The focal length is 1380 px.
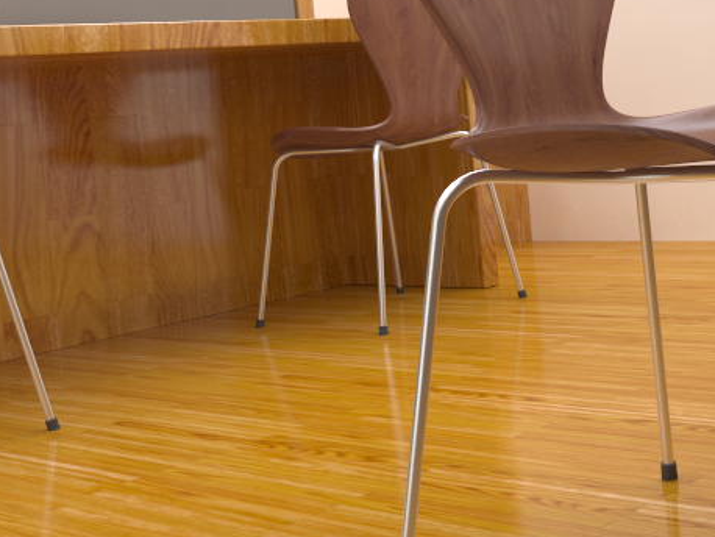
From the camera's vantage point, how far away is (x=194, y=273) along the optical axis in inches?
122

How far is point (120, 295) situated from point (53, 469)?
3.71 feet

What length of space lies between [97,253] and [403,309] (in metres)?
0.64

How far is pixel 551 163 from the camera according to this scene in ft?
3.50

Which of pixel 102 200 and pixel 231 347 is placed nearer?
pixel 231 347

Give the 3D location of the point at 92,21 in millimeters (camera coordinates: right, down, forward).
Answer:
(-551, -520, 2953)

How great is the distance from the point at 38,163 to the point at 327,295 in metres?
0.75

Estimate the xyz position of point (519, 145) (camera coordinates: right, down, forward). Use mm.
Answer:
(124, -94, 1054)

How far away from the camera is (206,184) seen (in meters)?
3.11

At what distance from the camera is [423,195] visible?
10.4ft

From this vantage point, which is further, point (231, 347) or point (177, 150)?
point (177, 150)

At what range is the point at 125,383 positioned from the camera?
241cm

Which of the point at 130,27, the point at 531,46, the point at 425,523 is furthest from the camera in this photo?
the point at 130,27

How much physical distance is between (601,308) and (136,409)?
0.93 metres

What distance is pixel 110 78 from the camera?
2932mm

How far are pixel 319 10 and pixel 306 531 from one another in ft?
10.4

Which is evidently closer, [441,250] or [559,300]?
[441,250]

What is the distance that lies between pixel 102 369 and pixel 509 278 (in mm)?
1027

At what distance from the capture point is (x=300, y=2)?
10.9ft

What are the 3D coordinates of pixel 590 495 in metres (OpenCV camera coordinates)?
(0.24, 0.24, 1.45)

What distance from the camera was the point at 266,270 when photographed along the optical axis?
2857mm

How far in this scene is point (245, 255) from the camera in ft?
10.4

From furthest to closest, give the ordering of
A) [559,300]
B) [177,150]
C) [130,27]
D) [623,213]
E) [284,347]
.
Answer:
[623,213] > [177,150] > [559,300] > [284,347] > [130,27]
